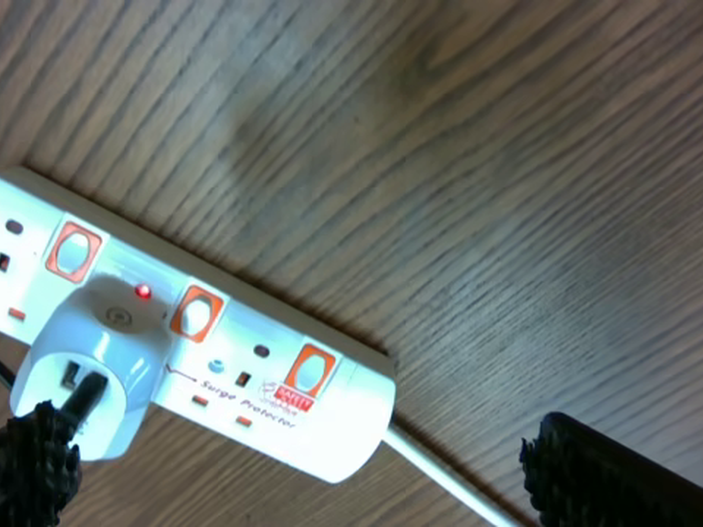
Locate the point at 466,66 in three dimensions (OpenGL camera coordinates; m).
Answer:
(0.041, 0.072, -0.177)

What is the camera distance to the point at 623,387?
0.241 meters

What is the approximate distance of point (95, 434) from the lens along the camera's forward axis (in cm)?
17.2

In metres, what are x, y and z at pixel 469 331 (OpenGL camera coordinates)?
(0.054, -0.031, -0.226)

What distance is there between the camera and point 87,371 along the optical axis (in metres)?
0.159

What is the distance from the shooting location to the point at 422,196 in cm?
19.8

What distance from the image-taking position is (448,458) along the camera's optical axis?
0.260 meters

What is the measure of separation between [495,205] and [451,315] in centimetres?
5.4

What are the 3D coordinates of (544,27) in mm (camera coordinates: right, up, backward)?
(67, 83, -172)

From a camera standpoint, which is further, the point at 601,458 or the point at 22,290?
the point at 22,290

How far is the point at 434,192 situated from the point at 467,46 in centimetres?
5.5

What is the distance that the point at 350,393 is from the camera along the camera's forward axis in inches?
8.24

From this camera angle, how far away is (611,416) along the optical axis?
0.249m

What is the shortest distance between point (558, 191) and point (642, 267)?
0.053 m

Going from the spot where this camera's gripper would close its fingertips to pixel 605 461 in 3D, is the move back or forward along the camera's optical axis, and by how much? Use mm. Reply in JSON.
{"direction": "back", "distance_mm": 17}

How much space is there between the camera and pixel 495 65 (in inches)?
6.97

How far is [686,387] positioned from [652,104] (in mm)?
140

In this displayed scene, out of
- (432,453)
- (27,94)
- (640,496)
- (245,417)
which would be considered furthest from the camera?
(432,453)

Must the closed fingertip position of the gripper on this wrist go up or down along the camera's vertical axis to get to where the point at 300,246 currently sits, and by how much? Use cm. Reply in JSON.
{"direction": "up", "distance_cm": 4.2}

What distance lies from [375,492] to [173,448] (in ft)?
0.380

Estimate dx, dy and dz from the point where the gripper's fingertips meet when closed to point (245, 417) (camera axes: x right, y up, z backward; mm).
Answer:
(-39, -36, -118)

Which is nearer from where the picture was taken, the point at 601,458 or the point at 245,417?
the point at 601,458

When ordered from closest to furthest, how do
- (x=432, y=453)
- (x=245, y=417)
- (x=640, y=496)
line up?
(x=640, y=496) < (x=245, y=417) < (x=432, y=453)

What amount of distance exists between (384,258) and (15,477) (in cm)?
15.7

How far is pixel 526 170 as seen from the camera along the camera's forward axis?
0.194 metres

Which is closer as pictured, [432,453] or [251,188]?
[251,188]

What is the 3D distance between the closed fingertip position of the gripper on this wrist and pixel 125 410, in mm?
106
